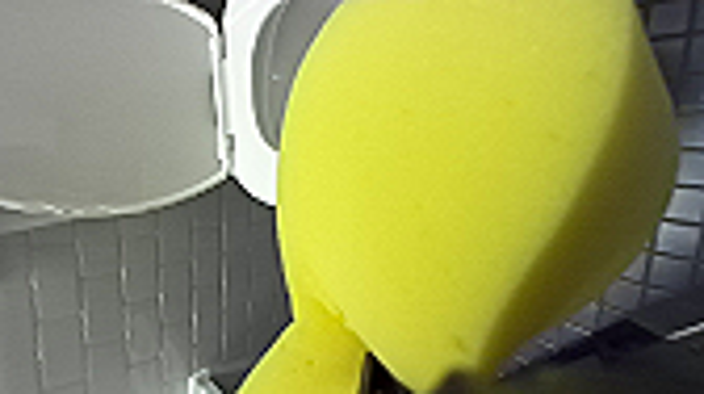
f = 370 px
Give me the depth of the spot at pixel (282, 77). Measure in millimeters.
Approx. 635 millimeters
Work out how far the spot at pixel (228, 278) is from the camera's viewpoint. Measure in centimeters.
Approx. 101.4 centimeters
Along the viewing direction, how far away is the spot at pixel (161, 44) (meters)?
Approx. 0.605 meters
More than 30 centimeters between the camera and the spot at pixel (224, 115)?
Yes
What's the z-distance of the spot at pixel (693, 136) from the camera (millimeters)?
Approx. 487 millimeters
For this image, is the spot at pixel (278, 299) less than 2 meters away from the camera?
Yes
